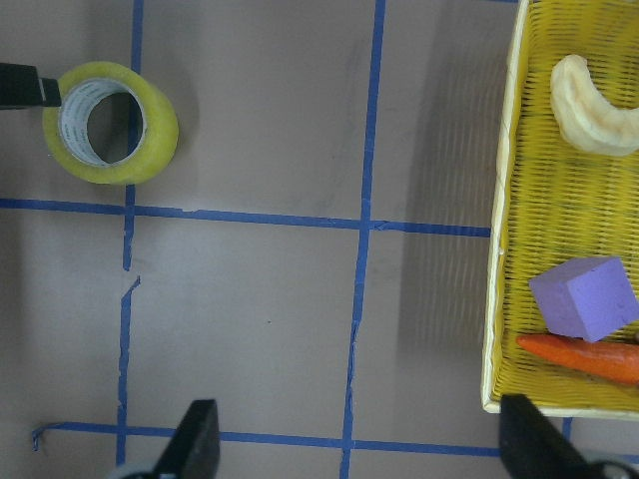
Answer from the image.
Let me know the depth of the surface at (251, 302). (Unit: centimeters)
48.4 cm.

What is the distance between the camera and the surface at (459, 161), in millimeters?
474 mm.

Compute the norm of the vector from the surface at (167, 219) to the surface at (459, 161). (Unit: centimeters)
30.6 cm.

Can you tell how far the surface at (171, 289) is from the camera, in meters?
0.483 m.

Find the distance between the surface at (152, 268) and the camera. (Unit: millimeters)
482 mm.

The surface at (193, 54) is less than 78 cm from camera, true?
Yes.

